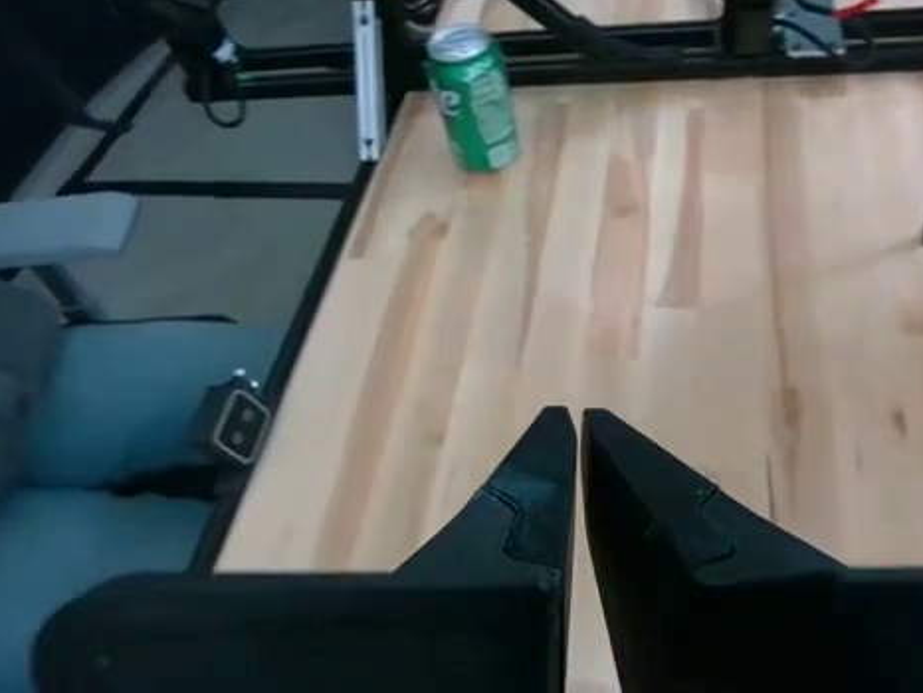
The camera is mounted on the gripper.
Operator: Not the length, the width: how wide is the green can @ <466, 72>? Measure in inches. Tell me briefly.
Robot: The span of the green can @ <466, 72> from edge to edge is 2.4 in.
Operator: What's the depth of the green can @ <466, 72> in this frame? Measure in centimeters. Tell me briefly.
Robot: Measured from the camera, the green can @ <466, 72> is 52.0 cm away.
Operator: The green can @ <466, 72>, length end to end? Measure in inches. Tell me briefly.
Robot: Based on the photo, the length of the green can @ <466, 72> is estimated at 5.0 in.
